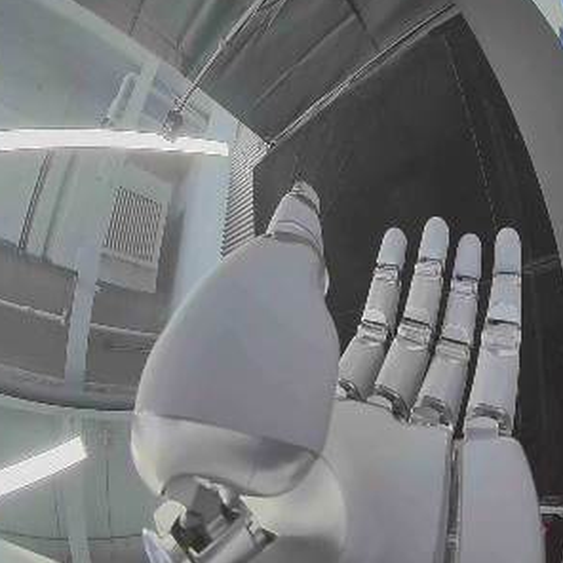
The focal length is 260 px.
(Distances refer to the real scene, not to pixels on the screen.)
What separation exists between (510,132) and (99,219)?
2.316 metres

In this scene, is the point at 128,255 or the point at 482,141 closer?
the point at 482,141

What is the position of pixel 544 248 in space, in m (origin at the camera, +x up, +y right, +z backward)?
(0.054, 0.734, -0.484)

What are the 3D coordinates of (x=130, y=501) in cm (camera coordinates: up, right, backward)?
(-141.0, -122.4, -163.8)

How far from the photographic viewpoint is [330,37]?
0.908 m

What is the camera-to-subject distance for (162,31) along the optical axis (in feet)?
2.999

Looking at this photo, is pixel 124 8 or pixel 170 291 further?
pixel 170 291

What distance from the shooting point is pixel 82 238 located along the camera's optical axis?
5.173ft

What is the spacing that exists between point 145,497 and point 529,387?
2.459 m

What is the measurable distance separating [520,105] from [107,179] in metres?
2.316

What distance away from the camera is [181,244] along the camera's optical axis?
215.9 centimetres

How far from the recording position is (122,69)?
1868 mm

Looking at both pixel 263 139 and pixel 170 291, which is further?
pixel 170 291

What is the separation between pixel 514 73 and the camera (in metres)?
0.260

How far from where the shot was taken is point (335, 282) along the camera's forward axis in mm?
913

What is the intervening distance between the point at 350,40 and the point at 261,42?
412 millimetres

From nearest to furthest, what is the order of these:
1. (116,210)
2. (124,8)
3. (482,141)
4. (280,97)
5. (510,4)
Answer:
(510,4), (482,141), (124,8), (280,97), (116,210)

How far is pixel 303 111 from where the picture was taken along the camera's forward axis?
126.8 centimetres

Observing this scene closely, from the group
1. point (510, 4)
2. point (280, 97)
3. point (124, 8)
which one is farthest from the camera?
point (280, 97)

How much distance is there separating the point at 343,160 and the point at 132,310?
72.27 inches

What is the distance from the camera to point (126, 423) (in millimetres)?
1740

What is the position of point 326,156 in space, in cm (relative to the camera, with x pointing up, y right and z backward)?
(42.4, 18.5, -103.4)

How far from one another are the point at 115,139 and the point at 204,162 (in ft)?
3.123
